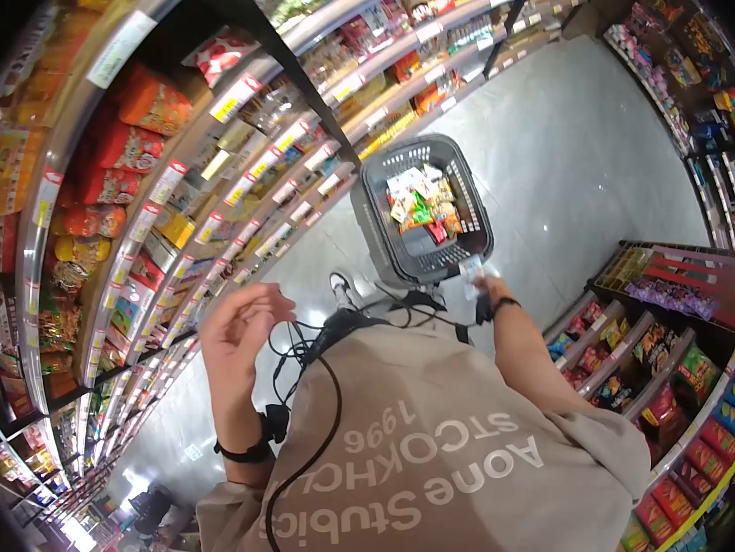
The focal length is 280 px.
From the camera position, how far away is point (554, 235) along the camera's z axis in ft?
4.471

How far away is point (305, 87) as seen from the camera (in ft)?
1.586

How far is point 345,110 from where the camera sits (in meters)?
0.814

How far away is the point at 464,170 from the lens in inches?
37.68

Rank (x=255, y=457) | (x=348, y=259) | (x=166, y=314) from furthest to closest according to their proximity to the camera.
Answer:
1. (x=348, y=259)
2. (x=166, y=314)
3. (x=255, y=457)

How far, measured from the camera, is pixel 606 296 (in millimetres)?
1135

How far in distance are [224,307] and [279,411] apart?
0.678 feet

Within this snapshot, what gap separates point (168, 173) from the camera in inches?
15.50

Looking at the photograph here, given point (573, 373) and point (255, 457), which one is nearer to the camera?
point (255, 457)

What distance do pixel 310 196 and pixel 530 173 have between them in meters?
1.200

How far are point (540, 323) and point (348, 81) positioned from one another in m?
1.498

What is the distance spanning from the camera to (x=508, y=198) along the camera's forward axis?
138.6 centimetres

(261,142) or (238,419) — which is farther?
(261,142)

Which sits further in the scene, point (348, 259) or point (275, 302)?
point (348, 259)

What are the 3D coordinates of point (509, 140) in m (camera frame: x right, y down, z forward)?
(0.801, -0.771, 1.324)

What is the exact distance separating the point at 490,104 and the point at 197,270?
1641mm

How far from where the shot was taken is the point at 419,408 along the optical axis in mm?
268

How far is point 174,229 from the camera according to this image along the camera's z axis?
0.629 m

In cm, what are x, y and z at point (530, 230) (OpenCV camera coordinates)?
(91.9, -26.1, 139.2)

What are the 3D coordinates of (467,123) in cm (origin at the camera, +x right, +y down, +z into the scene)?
(54.1, -84.0, 132.0)

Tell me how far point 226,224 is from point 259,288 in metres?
0.699

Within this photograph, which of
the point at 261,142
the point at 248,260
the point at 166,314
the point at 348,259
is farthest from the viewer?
the point at 348,259

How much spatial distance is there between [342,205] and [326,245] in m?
0.223
